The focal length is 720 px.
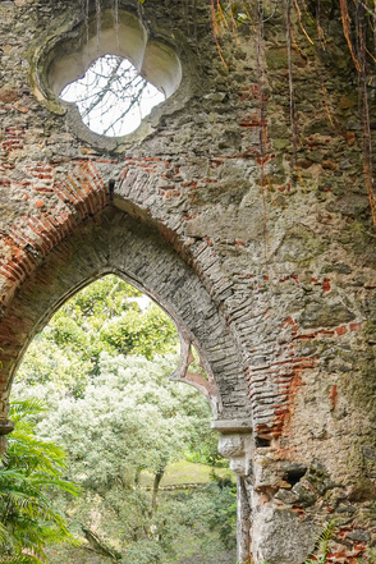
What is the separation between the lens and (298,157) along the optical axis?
5140 millimetres

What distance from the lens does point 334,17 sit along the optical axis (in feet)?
17.6

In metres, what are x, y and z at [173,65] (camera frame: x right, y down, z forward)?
(-0.12, -1.55, 5.39)

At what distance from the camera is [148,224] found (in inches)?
198

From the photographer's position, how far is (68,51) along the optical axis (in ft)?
17.3

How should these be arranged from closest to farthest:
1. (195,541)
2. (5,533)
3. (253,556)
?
(253,556), (5,533), (195,541)

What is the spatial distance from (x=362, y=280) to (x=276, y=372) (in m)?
0.86

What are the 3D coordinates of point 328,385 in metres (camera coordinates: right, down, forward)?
(0.91, 0.68, 4.78)

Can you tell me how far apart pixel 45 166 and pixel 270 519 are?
8.99 ft

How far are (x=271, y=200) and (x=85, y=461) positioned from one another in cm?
656

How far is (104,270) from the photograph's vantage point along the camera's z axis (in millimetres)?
5152

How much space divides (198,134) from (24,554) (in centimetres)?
520

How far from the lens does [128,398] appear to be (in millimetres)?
10479

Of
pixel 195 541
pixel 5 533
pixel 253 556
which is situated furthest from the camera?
pixel 195 541

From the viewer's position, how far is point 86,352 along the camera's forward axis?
43.1 feet

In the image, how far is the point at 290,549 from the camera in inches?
176

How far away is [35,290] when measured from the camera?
16.4ft

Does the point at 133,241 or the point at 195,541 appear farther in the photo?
the point at 195,541

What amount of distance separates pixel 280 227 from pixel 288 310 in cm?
57

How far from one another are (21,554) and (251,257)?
4.70 metres

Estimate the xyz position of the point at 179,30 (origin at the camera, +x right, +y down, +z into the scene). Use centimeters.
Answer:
(-7, -176, 528)

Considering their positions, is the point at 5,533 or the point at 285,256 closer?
the point at 285,256
